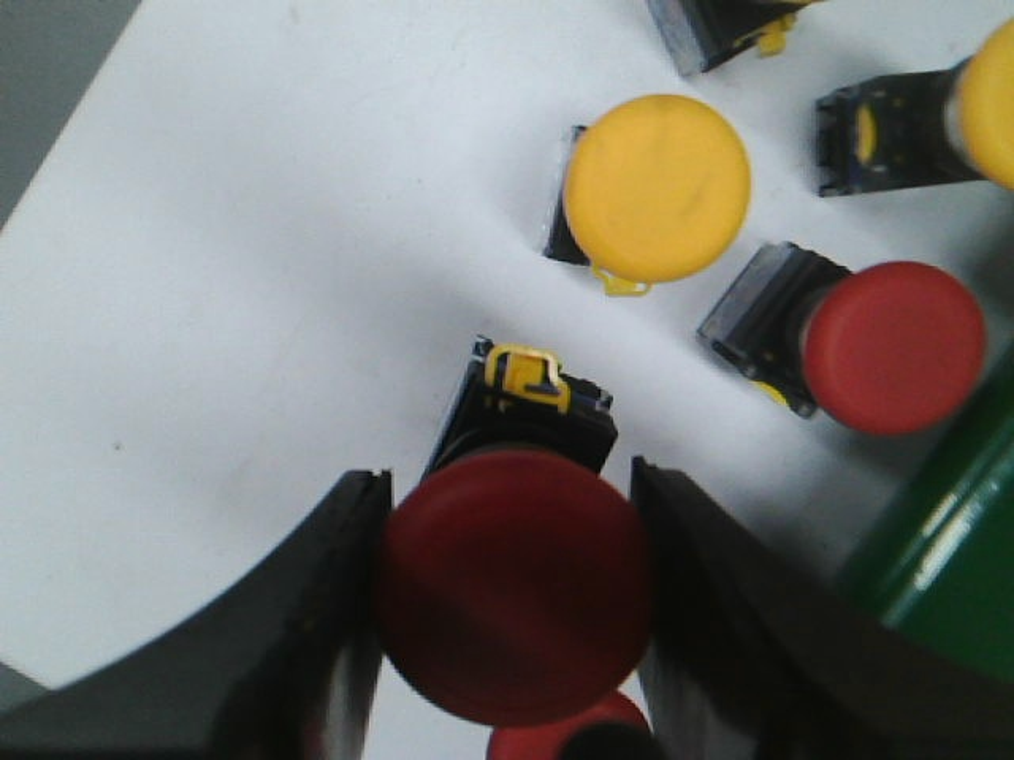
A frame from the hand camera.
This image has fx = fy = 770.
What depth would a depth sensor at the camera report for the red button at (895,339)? Around 163 mm
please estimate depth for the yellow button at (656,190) Around 157 mm
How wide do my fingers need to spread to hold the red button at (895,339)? Around 37 mm
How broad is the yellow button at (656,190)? Around 38 mm
